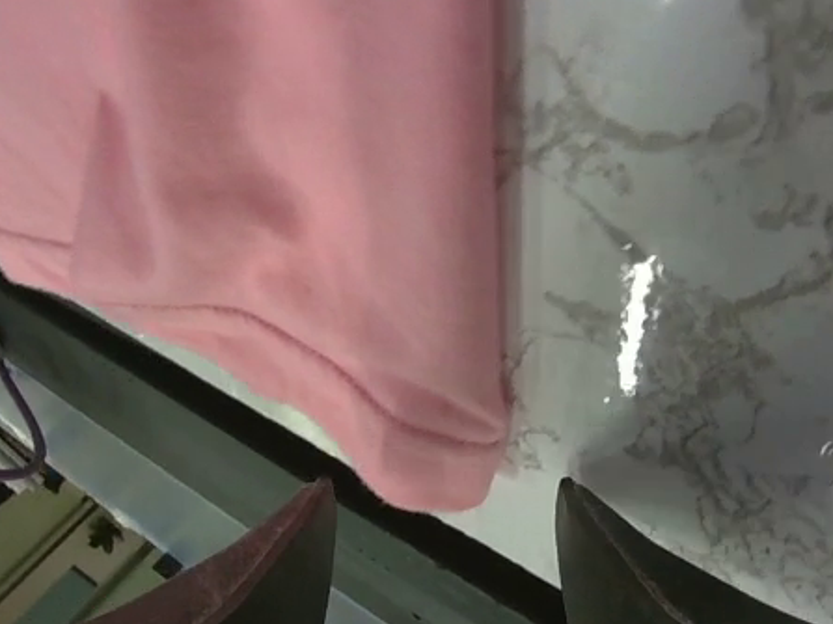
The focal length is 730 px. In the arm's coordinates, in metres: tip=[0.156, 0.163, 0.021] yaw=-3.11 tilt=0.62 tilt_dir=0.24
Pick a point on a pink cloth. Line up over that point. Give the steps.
Pink cloth: pixel (222, 146)
Going straight down, the gripper lands at: (463, 473)
Gap right in the image ≈ -0.050 m
Gap up in the image ≈ 0.058 m
Image right, in the arm's axes = (cos(yaw), sin(yaw)) = (cos(-3.11), sin(-3.11)) = (-1.000, -0.032)
Image up, in the arm's axes = (-sin(yaw), cos(yaw)) = (0.032, -1.000)
Move = gap right · image right + gap up · image up = -0.050 · (-1.000, -0.032) + 0.058 · (0.032, -1.000) = (0.052, -0.056) m
Target = tip + move = (0.156, 0.163) + (0.052, -0.056) = (0.208, 0.107) m
Length of the move = √(0.052² + (-0.056)²) = 0.076 m
Lined up before moving (within 0.02 m)? 0.076 ≥ 0.02, so no
